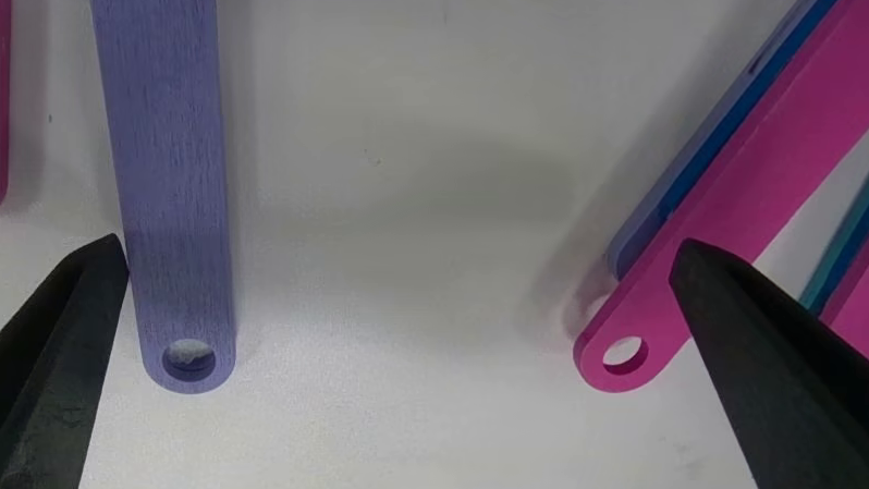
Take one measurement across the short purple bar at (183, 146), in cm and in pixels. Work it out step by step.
True span ~ 1.8 cm
Edge pixels: (112, 151), (224, 144)
Span in the image = sqrt((224 - 112)**2 + (151 - 144)**2) = 112 px
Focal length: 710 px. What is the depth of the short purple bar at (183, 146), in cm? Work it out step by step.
Depth = focal length * true span / span in the image = 710 * 1.8 / 112 = 11.4 cm
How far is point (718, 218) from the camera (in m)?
0.128
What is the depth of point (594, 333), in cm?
13.9
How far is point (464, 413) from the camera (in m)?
0.159
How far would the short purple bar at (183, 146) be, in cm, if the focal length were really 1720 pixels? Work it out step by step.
Depth = focal length * true span / span in the image = 1720 * 1.8 / 112 = 27.6 cm
